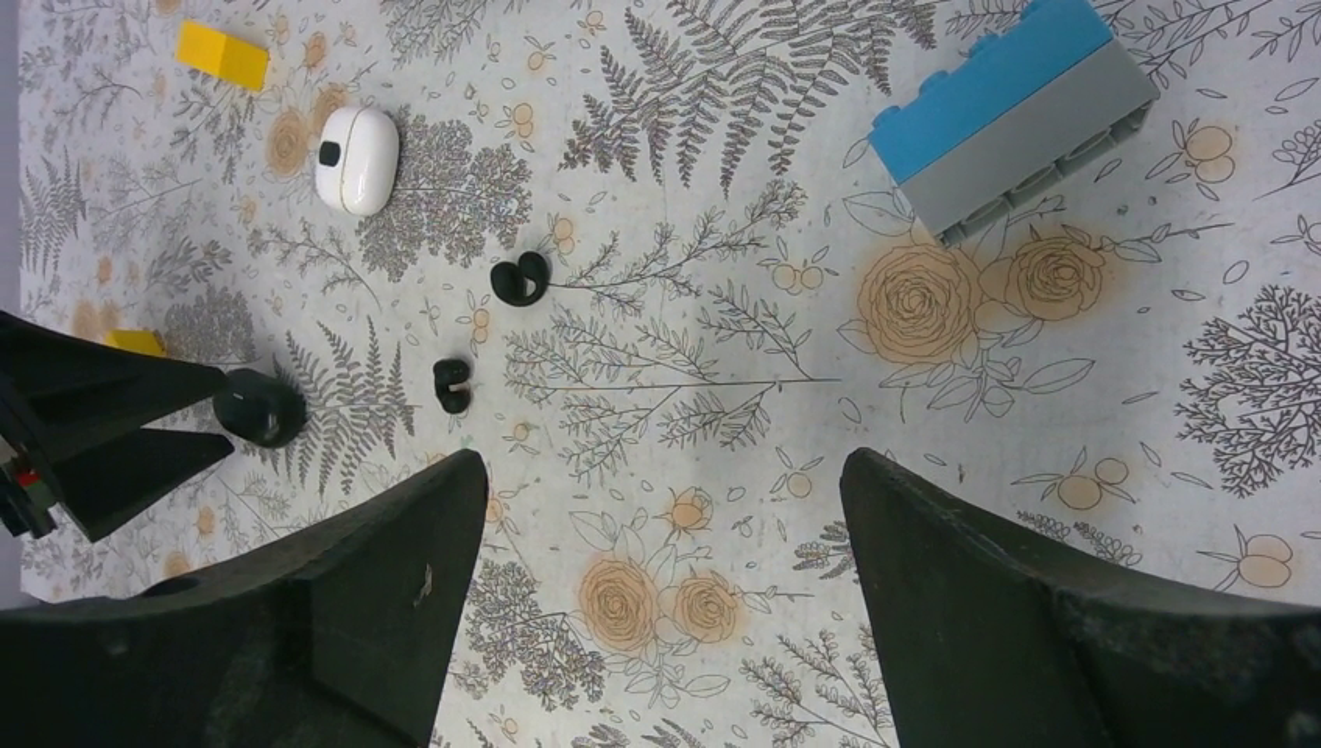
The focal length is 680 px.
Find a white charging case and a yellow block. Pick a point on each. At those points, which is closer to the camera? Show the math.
White charging case: at (360, 136), depth ≈ 32.8 cm
Yellow block: at (221, 55), depth ≈ 38.3 cm
Comparison: 32.8 < 38.3
Closer: white charging case
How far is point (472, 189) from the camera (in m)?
0.323
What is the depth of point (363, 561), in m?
0.090
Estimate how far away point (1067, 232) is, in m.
0.207
